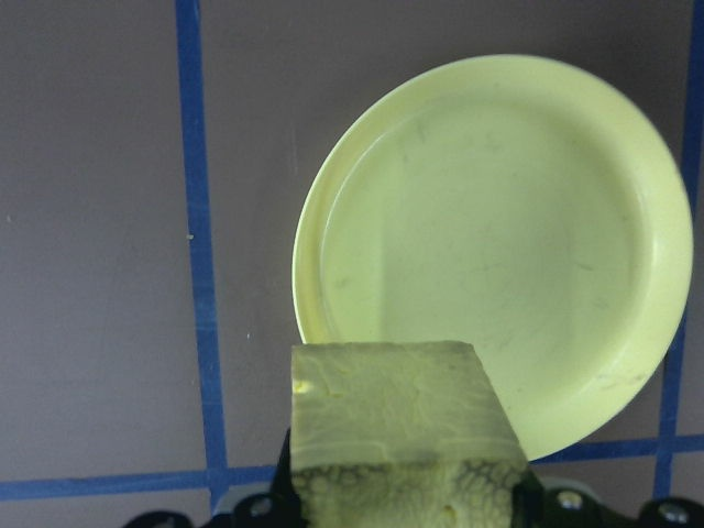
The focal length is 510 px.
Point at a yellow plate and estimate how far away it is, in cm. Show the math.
Pixel: (499, 209)
Opposite edges: (333, 149), (675, 325)
Span in pixels = sqrt((675 - 333)**2 + (325 - 149)**2) = 385 px
True span ~ 18.4 cm
Depth = focal length * true span / span in pixels = 510 * 18.4 / 385 = 24.4 cm
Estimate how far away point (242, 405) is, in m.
0.251
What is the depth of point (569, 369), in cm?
25.6
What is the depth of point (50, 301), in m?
0.235
